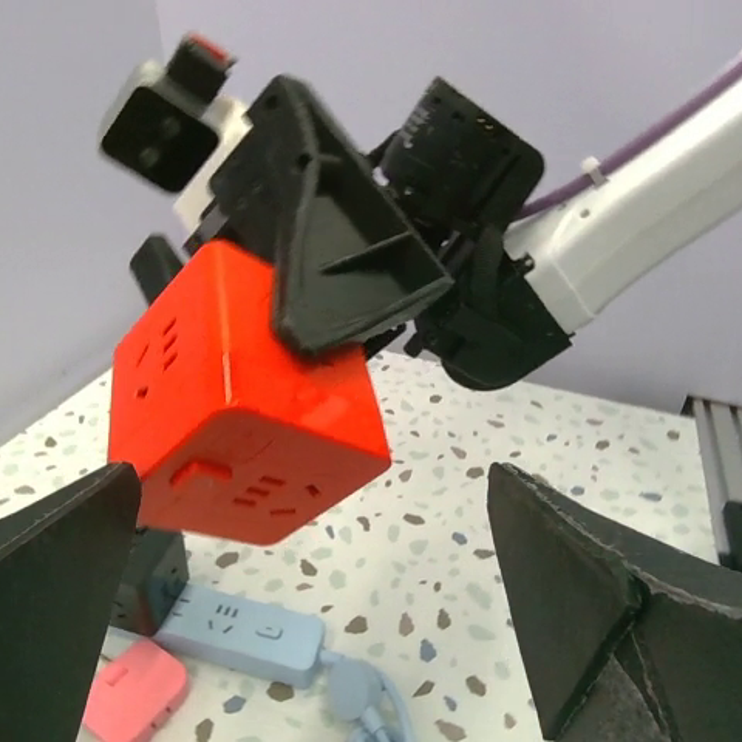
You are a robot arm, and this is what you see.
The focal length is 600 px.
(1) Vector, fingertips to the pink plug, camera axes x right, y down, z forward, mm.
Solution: [-131, 188, 258]
